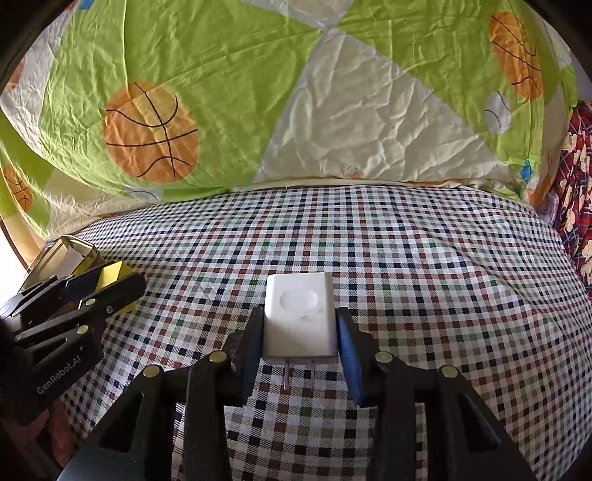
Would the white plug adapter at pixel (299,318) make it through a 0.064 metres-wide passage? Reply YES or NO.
YES.
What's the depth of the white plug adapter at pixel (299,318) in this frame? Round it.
Approximately 11 centimetres.
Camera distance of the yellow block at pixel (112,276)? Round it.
Approximately 12 centimetres.
